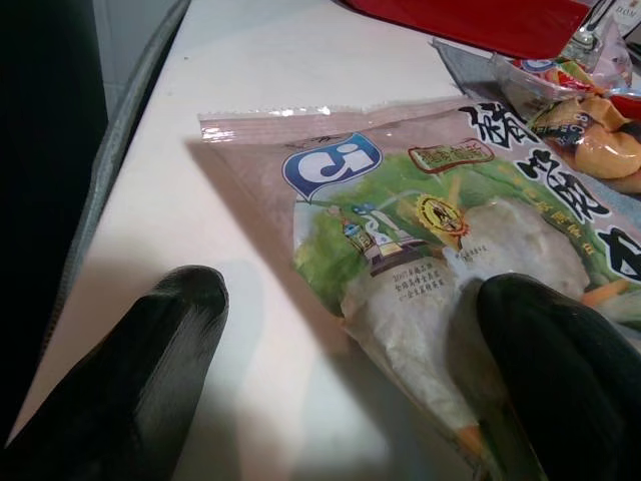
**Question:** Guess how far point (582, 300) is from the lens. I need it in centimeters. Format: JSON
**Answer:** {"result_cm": 11.0}

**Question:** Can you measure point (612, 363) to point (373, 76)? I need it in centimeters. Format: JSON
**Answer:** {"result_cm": 21.0}

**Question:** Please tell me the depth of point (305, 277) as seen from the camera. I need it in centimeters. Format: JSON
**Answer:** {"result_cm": 10.3}

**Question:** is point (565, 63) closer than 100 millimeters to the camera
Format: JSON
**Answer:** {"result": false}

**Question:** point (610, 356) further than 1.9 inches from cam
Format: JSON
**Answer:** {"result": true}

